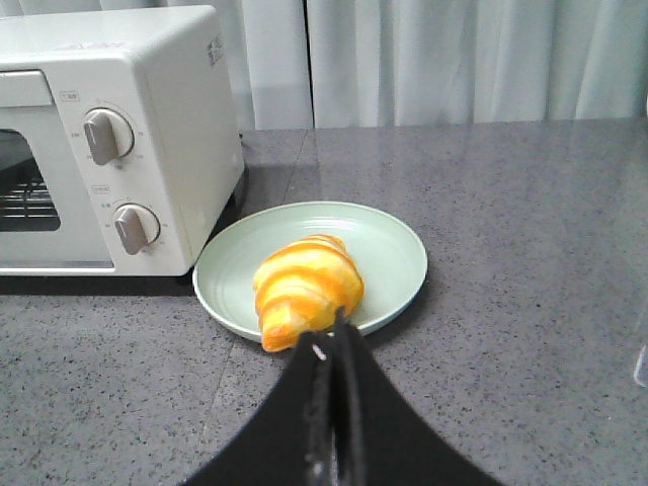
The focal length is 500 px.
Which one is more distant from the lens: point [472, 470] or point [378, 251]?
point [378, 251]
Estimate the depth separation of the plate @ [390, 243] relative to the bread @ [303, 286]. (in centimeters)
11.8 cm
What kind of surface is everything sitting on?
A speckled dark grey countertop
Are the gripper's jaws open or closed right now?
The gripper looks closed, with its dark tips together.
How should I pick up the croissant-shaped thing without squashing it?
Gently, around its middle
